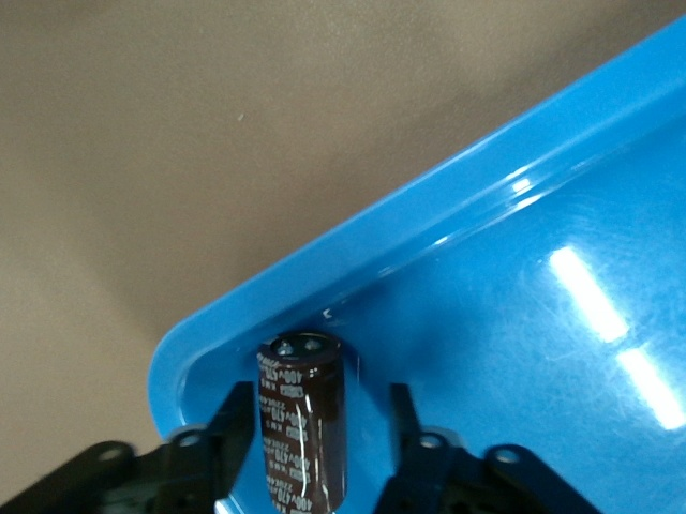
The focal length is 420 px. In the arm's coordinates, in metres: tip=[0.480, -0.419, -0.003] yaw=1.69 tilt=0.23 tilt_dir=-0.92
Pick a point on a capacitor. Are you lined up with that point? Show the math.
Capacitor: pixel (302, 419)
Going straight down, the gripper lands at: (320, 418)
Gap right in the image ≈ 0.001 m
Gap up in the image ≈ 0.017 m
Image right, in the arm's axes = (cos(yaw), sin(yaw)) = (cos(1.69), sin(1.69)) = (-0.119, 0.993)
Image up, in the arm's axes = (-sin(yaw), cos(yaw)) = (-0.993, -0.119)
Move = gap right * image right + gap up * image up = 0.001 * (-0.119, 0.993) + 0.017 * (-0.993, -0.119) = (-0.017, -0.001) m
Goal = tip + move = (0.480, -0.419) + (-0.017, -0.001) = (0.463, -0.420) m
Distance to move = sqrt((-0.017)^2 + (-0.001)^2) = 0.017 m
Lined up (within 0.02 m)? 0.017 < 0.02, so yes
